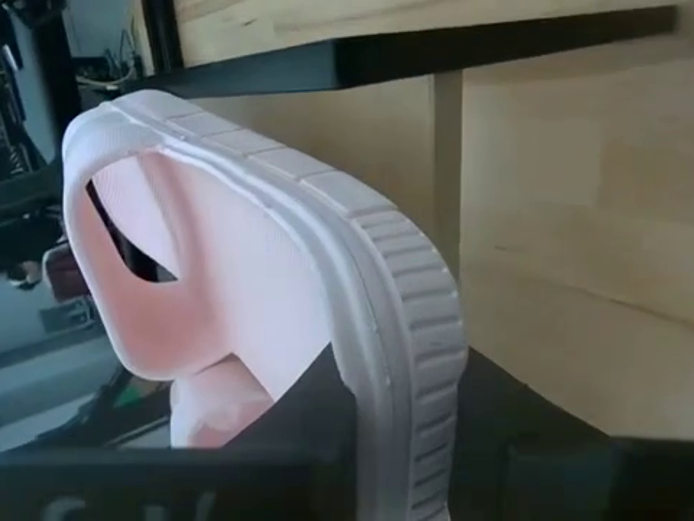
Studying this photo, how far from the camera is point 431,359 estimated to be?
81 mm

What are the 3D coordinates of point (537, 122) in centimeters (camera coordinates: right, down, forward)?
(10.2, -7.4, 25.2)

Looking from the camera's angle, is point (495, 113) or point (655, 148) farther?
point (495, 113)

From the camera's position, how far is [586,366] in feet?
0.868

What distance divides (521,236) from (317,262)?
22.0cm

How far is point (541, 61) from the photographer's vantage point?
0.796 feet

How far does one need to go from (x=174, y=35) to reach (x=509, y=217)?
553 millimetres

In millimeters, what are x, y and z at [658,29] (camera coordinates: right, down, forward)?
(131, -97, 195)

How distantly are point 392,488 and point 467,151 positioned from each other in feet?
0.820

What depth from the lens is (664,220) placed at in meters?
0.213

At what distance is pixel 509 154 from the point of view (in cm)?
27.0

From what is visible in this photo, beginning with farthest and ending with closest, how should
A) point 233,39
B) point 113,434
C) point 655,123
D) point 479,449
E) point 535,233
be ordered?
point 113,434 > point 233,39 > point 535,233 > point 655,123 > point 479,449

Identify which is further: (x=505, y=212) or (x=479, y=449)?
(x=505, y=212)

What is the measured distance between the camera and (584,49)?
223mm

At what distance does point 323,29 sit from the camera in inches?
14.94

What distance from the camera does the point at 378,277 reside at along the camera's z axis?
0.275 feet

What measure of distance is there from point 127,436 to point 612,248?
68.4 centimetres
